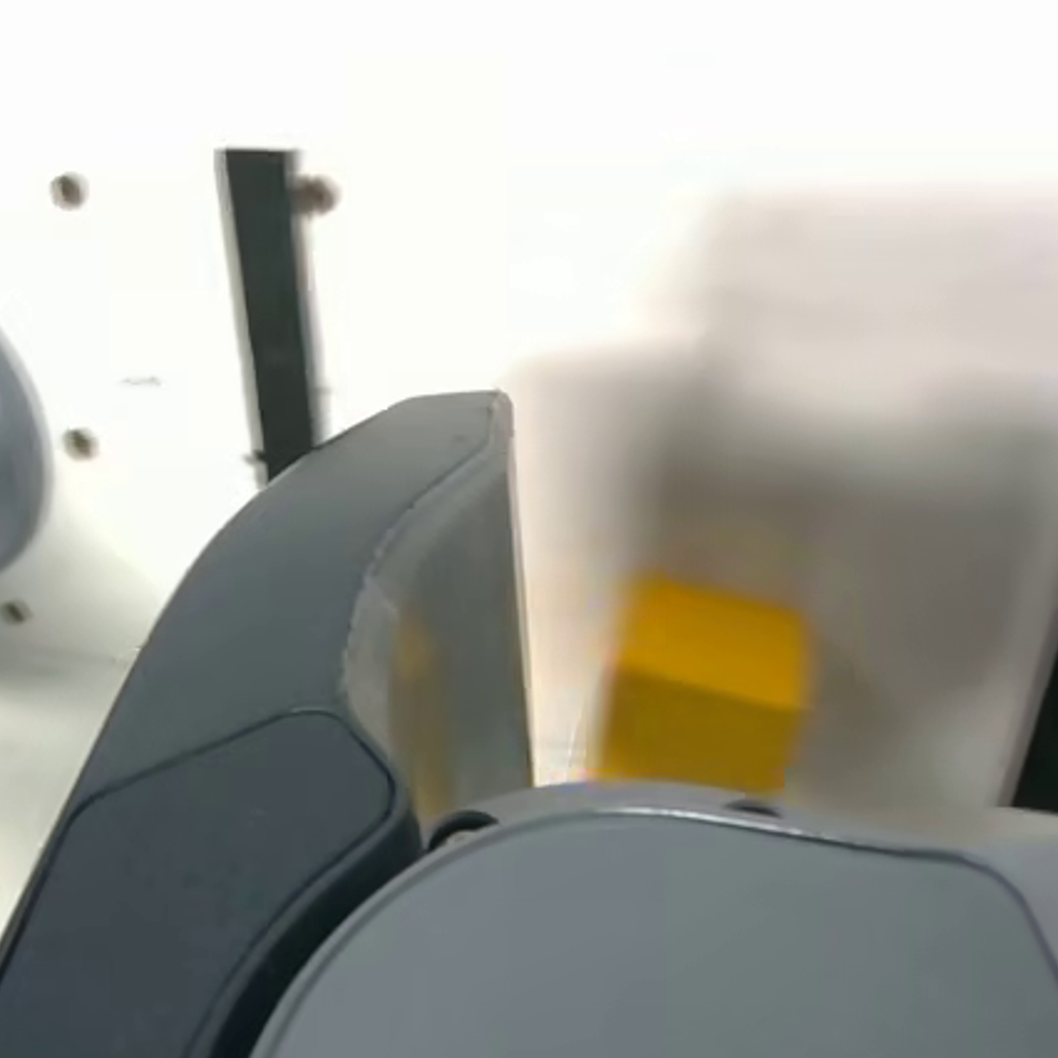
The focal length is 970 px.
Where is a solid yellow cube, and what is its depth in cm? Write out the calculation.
Position in the image: (709, 676)
Edge pixels: (614, 672), (800, 718)
Size in pixels = √((800 - 614)² + (718 - 672)²) = 192 px
True size ≈ 3.8 cm
Distance = focal length × true size / size in pixels = 970 × 3.8 / 192 = 19.2 cm
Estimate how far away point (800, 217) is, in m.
0.191
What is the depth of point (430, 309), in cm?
21.9
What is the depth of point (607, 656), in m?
0.246
